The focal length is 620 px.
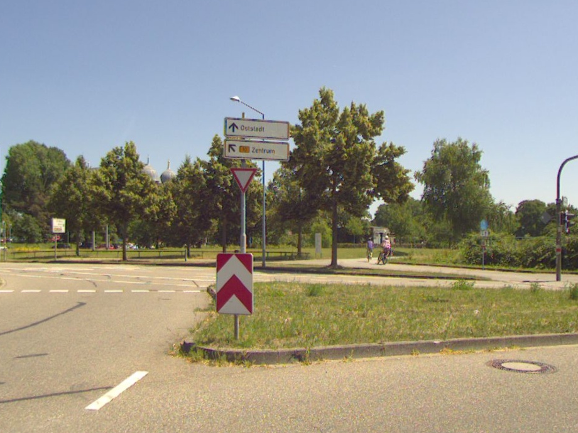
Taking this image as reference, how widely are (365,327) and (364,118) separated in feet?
91.6

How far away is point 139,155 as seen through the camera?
50.3 meters

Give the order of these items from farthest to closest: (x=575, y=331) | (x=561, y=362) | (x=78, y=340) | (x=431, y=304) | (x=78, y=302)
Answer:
(x=78, y=302), (x=431, y=304), (x=575, y=331), (x=78, y=340), (x=561, y=362)

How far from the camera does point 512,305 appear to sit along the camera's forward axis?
11294 mm

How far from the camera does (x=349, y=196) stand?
35.2m

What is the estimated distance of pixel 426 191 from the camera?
62397mm

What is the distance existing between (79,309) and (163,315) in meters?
1.84

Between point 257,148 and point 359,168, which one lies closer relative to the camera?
point 257,148

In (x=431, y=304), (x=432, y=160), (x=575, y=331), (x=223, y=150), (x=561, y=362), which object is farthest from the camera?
(x=432, y=160)

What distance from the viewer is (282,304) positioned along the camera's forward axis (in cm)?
1152

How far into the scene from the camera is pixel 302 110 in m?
36.3

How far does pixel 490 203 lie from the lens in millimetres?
63431

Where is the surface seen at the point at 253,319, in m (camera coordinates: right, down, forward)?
(-0.53, 1.46, 9.10)

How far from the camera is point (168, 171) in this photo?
186ft

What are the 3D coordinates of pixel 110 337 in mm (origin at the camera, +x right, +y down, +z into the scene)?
(-2497, 1634, 8439)

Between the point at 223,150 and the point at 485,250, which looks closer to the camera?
the point at 223,150

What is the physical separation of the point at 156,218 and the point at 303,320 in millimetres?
41960

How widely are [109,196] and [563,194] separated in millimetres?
32568

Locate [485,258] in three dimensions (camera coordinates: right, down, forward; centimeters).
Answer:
(1301, 270, 4217)

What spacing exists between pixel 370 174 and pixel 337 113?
13.4 ft

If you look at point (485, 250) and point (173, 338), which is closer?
point (173, 338)

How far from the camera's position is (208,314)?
10277 mm

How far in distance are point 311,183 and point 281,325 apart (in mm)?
29939
